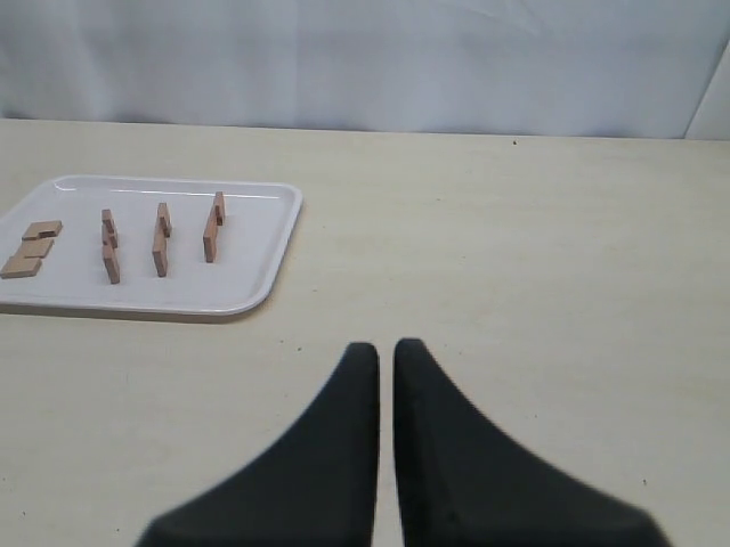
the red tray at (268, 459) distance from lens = Red tray not found
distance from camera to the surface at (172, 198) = 55.1 cm
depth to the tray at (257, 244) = 48.8 cm
